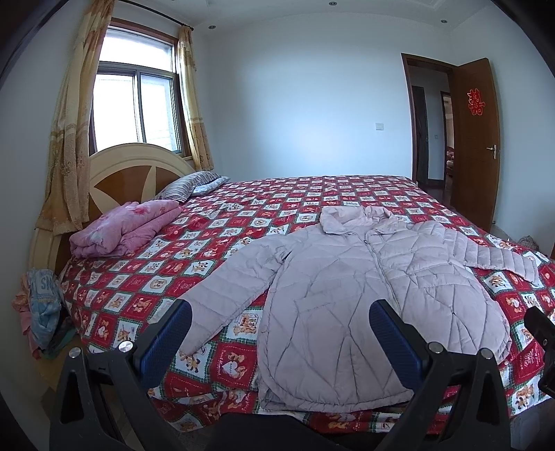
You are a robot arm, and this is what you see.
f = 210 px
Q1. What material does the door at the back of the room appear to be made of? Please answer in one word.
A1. Wood

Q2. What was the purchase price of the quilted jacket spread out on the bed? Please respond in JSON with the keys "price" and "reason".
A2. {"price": null, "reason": "The purchase price cannot be determined from the photo."}

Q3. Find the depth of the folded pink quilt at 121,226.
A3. Around 0.73 m.

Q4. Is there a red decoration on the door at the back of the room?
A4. Yes, a red decoration is fixed to the door.

